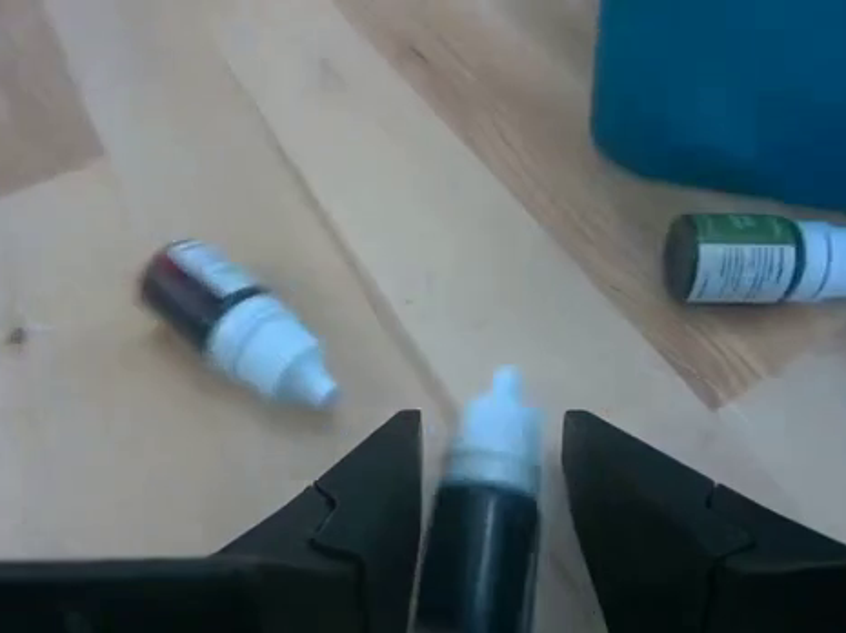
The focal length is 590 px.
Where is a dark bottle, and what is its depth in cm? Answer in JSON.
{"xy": [481, 519], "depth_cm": 9.4}
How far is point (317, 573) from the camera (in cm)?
4.7
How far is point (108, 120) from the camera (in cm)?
17.7
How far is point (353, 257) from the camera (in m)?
0.145
